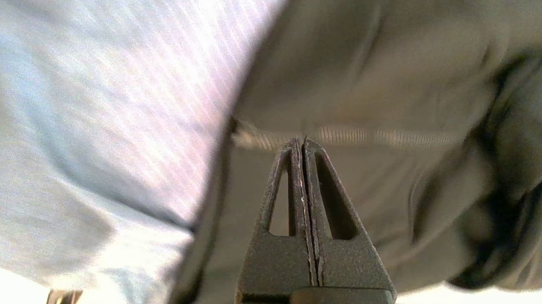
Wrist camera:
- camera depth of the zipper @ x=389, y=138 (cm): 26.1
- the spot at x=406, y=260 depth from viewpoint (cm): 32.8
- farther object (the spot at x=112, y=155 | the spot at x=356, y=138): spot at x=356, y=138
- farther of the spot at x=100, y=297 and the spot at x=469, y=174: spot at x=469, y=174
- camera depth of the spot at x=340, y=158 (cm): 24.6
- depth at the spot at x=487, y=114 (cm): 29.8
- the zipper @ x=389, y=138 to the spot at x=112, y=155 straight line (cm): 22.4
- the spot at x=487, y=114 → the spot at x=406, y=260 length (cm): 18.1
